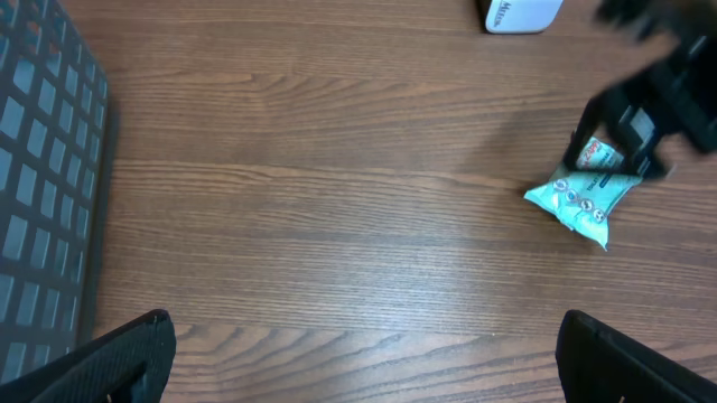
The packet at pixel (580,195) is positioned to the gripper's right.
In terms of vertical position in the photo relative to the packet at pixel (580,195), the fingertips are further down.
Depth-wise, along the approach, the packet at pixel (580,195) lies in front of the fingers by 9.7 in.
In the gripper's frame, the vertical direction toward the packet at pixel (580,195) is down.
